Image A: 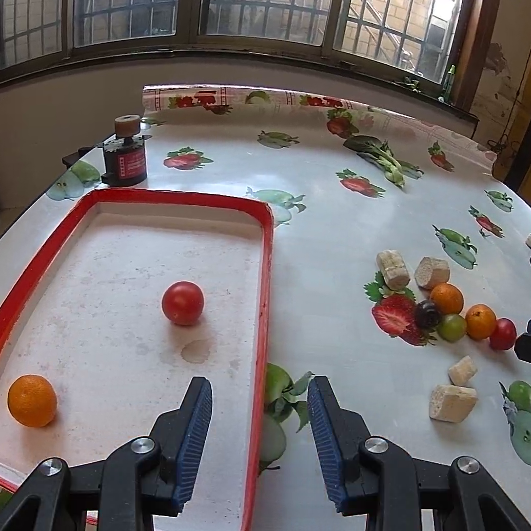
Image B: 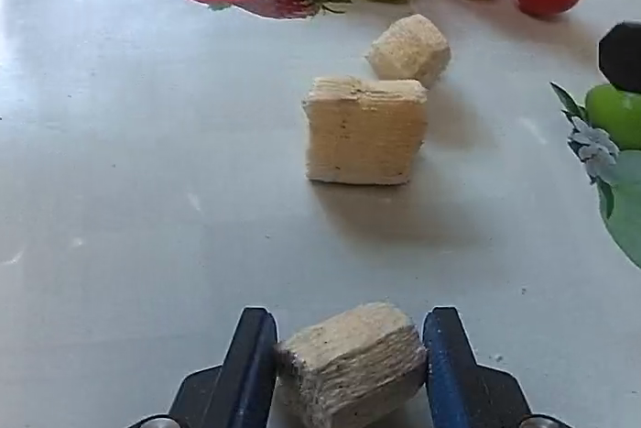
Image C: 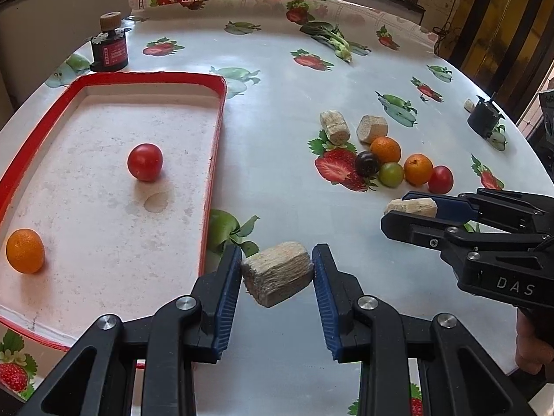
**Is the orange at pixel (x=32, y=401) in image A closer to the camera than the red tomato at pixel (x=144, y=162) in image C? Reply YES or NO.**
YES

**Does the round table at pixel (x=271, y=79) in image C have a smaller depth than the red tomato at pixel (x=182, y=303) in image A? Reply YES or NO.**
NO

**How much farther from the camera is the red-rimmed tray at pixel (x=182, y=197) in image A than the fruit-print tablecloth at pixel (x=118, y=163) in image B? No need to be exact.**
164 millimetres

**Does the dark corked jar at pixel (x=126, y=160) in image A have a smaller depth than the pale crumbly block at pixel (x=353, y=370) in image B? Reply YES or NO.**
NO

